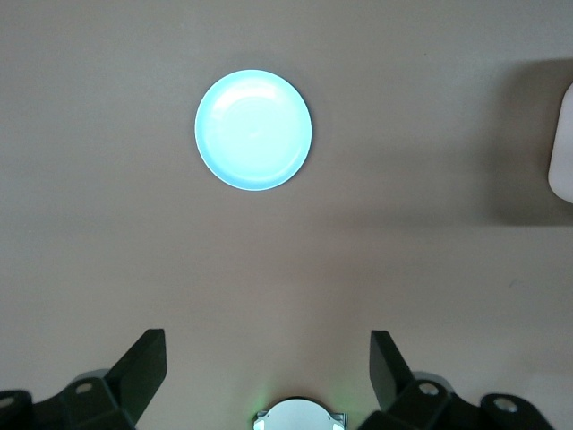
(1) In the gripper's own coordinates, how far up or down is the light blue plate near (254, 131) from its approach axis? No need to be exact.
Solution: Up: 17 cm.
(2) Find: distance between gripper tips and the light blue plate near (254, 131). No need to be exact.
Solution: 44 cm.
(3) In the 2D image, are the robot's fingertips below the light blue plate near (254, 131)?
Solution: Yes.
